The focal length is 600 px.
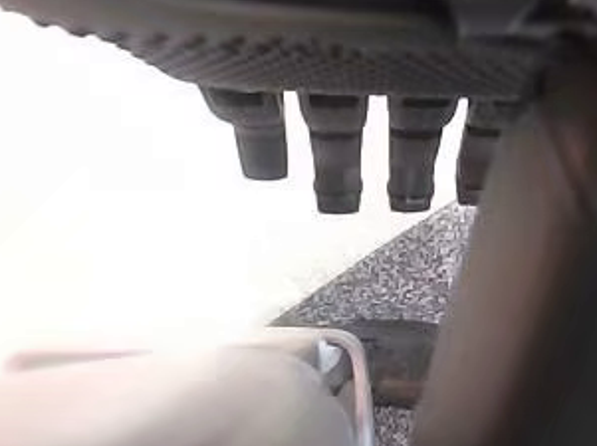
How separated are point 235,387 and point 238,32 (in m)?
0.101

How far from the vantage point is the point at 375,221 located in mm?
540

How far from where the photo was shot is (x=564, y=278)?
7.2cm

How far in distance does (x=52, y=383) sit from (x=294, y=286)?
1.245 ft

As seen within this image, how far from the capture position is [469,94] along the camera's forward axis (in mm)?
86

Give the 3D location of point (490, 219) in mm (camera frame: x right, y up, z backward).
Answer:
(28, 1, -84)

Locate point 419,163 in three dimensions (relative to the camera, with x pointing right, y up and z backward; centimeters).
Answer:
(2.7, 1.3, -13.1)

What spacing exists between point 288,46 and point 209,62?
1.1 cm

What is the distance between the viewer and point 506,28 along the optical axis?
6.6cm

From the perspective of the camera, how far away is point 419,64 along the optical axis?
7.6 centimetres

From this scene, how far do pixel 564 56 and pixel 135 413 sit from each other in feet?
0.352

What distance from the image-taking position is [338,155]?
0.451 ft

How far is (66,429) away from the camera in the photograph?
0.121 metres

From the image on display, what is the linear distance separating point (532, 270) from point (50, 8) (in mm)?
64

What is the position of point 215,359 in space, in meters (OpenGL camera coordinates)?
(-0.022, -0.038, -0.167)

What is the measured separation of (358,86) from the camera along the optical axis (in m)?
0.085

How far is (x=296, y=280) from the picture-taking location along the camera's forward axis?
21.00 inches

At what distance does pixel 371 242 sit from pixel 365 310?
0.201 ft
